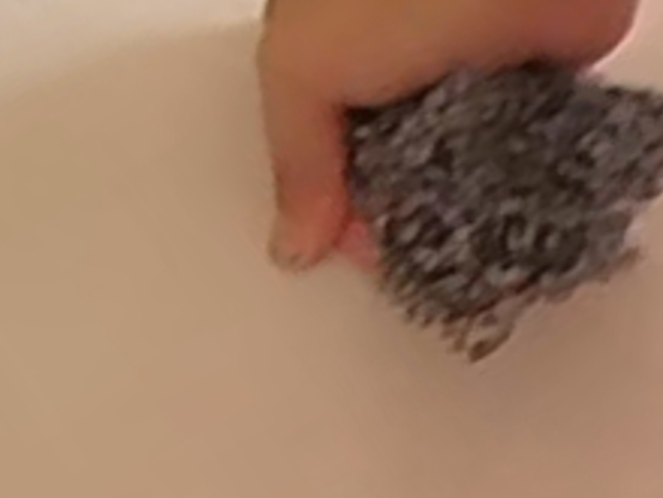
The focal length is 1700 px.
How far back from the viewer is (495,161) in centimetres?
37.8

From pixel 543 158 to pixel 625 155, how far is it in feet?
0.06

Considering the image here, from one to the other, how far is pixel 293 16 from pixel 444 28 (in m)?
0.04

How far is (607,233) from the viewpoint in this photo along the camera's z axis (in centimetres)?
36.9

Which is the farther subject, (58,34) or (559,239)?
(58,34)

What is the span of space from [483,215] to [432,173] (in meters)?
0.02

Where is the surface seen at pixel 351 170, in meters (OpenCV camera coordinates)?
(0.005, -0.019, 0.412)

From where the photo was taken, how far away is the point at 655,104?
0.41 meters

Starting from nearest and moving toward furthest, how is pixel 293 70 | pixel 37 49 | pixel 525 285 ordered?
pixel 525 285 → pixel 293 70 → pixel 37 49

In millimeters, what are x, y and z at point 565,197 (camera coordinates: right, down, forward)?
(50, -11, 375)

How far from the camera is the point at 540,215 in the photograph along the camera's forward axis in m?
0.37

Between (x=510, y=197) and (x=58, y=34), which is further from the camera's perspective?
(x=58, y=34)

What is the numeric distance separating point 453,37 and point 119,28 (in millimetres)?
115

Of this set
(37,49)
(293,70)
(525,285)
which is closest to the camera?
(525,285)

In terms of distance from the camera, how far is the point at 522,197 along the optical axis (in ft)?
1.22

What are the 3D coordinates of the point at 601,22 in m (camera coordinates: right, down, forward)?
(0.062, -0.053, 0.402)

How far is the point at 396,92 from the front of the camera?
402 millimetres

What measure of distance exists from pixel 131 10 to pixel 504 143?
13.3 cm

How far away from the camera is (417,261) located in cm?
37.2

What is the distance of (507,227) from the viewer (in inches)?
14.44

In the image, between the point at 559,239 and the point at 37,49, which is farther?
the point at 37,49

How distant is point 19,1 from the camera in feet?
1.51
